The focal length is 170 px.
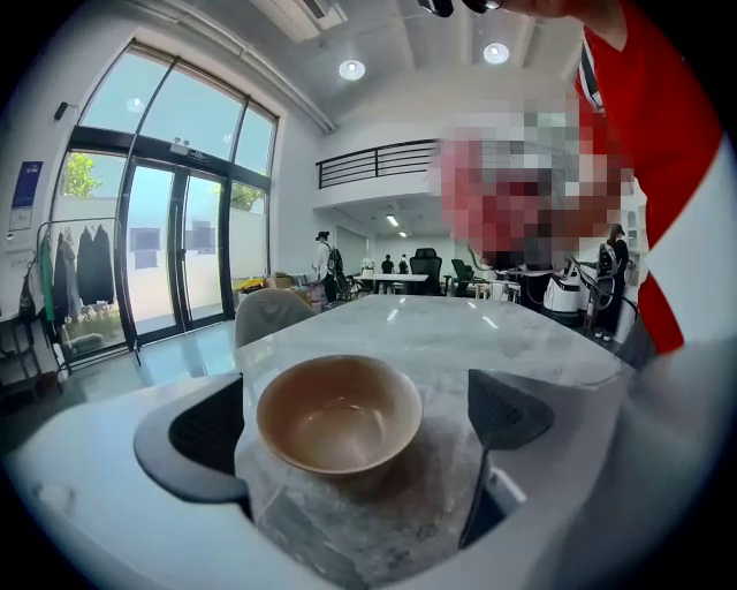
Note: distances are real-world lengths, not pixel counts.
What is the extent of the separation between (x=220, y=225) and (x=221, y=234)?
0.155m

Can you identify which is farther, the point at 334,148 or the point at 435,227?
the point at 435,227

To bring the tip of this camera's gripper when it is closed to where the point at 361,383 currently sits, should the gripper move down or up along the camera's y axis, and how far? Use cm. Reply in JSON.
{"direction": "down", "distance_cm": 4.1}

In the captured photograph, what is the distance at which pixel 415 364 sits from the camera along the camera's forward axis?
24.6 cm

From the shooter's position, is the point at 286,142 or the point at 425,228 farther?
the point at 425,228

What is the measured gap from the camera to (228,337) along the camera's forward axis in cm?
197.0

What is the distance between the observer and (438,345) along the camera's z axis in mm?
308

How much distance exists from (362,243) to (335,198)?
3.023 m

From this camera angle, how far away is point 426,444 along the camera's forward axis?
0.381ft

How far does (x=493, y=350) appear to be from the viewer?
270 millimetres

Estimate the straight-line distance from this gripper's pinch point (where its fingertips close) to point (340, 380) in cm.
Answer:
8.2

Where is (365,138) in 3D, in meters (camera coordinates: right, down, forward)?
(-0.023, -3.854, 3.512)

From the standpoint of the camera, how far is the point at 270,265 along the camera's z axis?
3.377m

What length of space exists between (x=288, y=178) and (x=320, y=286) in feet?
8.294

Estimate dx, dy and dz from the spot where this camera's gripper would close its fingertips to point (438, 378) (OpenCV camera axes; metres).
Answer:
(0.088, 0.062, 0.098)

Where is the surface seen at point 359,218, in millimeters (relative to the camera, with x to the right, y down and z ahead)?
(-236, -2609, 5825)

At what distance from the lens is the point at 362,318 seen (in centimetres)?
48.0

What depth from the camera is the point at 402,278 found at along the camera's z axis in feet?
5.674

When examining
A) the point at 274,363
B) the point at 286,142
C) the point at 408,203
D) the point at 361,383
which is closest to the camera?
the point at 361,383

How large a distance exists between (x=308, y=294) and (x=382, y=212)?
365.7 cm

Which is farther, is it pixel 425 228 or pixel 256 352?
pixel 425 228

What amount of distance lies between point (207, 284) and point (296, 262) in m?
1.954

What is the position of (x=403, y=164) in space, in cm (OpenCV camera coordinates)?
(85.0, -294.3, 340.6)

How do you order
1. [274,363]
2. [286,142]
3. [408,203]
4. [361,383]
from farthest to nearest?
[408,203], [286,142], [274,363], [361,383]

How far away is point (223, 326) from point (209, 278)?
797 millimetres

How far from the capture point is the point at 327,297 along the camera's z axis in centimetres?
378.0

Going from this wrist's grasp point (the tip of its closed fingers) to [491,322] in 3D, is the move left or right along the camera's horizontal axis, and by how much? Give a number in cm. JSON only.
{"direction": "right", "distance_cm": 33.6}
